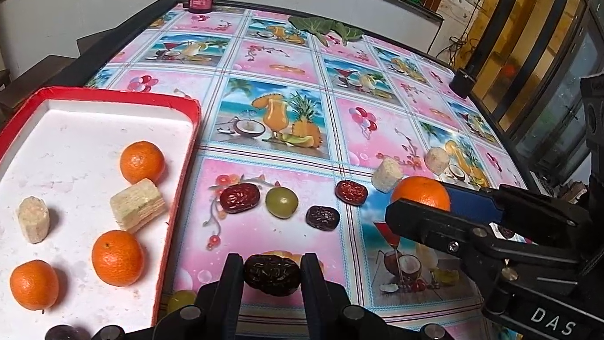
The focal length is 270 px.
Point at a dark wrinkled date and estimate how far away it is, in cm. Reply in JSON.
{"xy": [239, 198], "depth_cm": 20.5}
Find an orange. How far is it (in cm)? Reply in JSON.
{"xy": [117, 253], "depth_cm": 13.9}
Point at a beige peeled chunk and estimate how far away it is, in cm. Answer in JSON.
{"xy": [139, 203], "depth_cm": 16.7}
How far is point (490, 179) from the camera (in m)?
0.33
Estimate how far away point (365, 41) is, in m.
0.56
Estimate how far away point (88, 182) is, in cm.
19.3
